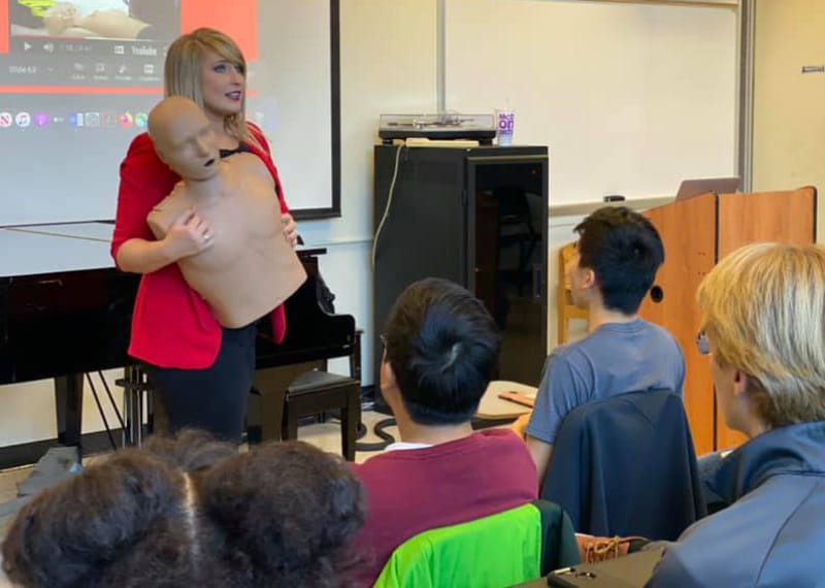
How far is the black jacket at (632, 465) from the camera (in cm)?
206.6
